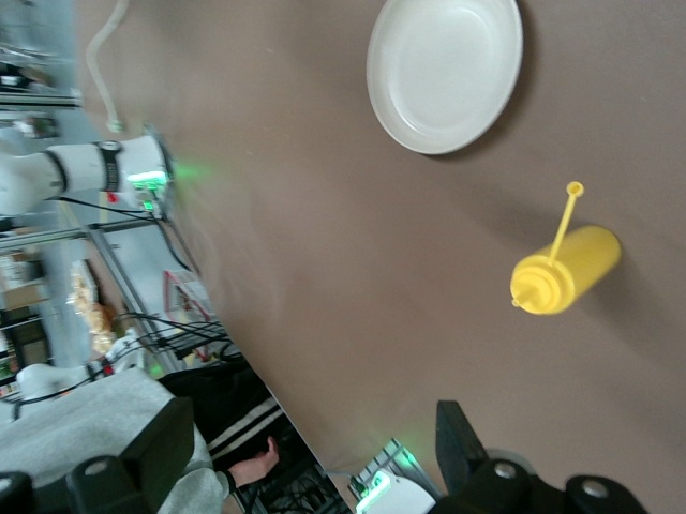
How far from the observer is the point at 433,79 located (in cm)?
49.3

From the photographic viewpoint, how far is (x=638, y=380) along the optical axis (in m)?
0.414

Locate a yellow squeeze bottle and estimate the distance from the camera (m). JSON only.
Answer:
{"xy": [565, 271], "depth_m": 0.309}

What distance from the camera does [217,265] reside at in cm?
100.9

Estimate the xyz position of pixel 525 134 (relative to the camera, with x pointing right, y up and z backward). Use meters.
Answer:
(0.191, 0.132, -0.438)

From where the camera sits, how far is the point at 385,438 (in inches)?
28.12

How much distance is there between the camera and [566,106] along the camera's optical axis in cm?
40.6

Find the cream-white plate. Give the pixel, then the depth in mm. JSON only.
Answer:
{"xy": [445, 70], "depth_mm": 479}

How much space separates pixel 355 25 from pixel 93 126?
1263mm

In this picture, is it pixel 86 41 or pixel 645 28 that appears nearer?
pixel 645 28

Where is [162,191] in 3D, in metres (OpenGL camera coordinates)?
(-0.493, 0.182, -1.110)

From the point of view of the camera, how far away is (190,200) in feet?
3.399

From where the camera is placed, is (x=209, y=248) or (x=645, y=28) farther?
(x=209, y=248)

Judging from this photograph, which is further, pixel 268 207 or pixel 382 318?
pixel 268 207

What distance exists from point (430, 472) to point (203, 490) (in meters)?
0.443

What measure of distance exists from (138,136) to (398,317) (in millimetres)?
970

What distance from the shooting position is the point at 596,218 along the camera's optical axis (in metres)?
0.410

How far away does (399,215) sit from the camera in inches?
22.98

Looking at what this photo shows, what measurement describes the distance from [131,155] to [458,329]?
3.024ft
